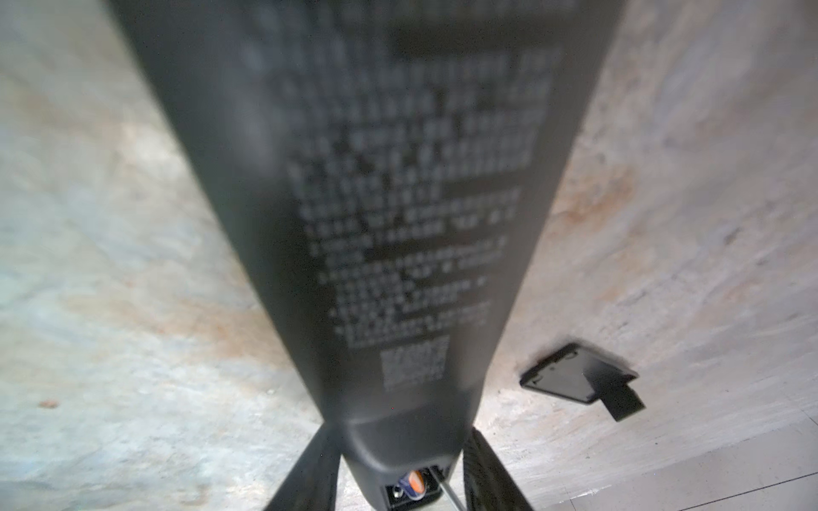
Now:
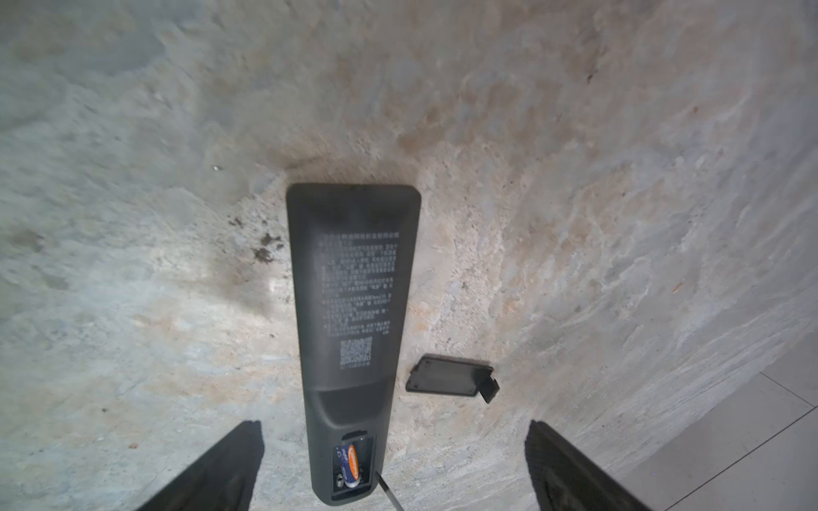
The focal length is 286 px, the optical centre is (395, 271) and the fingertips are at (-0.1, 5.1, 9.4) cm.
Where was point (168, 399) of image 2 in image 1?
[118, 334]
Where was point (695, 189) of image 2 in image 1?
out of view
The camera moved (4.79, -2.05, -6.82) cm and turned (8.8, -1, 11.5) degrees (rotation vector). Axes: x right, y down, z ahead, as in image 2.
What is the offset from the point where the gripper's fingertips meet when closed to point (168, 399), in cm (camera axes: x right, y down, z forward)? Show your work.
In image 1: (118, 334)
Lens distortion: small, but non-square pixels can throw off triangulation
Depth ≈ 12.0 cm
Right of the camera ≈ -9.5 cm
Down from the camera ≈ 5.0 cm
Offset = (right, down, depth) − fingertips = (-9.5, 5.0, 12.0) − (-0.1, 5.1, 9.4) = (-9.4, -0.1, 2.6) cm
If I closed now, would that point be between the fingertips? no
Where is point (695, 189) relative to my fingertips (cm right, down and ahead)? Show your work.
In image 1: out of view, so can't triangulate
Depth ≈ 15.3 cm
Right of the camera ≈ 16.1 cm
Down from the camera ≈ -4.2 cm
Offset = (right, down, depth) − fingertips = (16.1, -4.2, 15.3) − (-0.1, 5.1, 9.4) = (16.2, -9.3, 5.9) cm
If I closed now, would that point be between the fingertips? no
